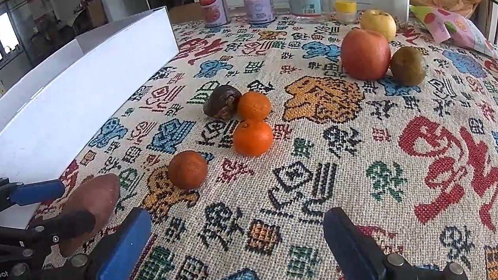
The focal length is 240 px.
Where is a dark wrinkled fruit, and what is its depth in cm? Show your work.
Position in the image: (220, 102)
Opposite edges: (217, 119), (226, 84)
Apparent size = √((226 - 217)² + (119 - 84)²) = 36 px
Real size ≈ 3.5 cm
Distance from the camera = focal length × real size / apparent size = 240 × 3.5 / 36 = 23.3 cm
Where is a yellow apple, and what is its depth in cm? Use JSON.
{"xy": [378, 25], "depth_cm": 30.9}
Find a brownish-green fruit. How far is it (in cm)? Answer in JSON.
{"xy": [407, 65], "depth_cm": 21.3}
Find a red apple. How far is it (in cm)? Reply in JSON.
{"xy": [364, 53], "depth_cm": 23.0}
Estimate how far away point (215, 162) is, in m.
0.207
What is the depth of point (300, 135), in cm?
21.2
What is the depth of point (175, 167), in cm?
17.8
